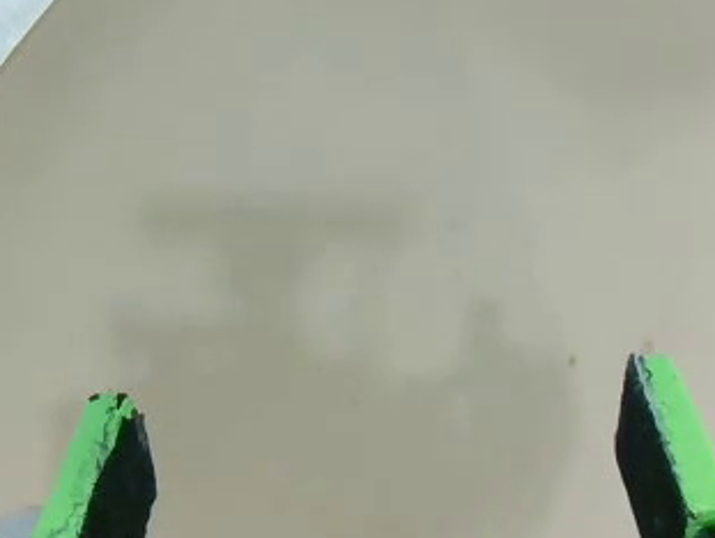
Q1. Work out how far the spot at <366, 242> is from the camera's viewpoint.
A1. 0.257 m

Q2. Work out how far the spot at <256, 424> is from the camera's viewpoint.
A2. 0.251 m

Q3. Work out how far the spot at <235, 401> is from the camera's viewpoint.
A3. 0.250 m

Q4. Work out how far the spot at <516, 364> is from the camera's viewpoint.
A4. 0.263 m

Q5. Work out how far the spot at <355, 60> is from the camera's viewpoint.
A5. 0.257 m

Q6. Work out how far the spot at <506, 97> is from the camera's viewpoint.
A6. 0.264 m

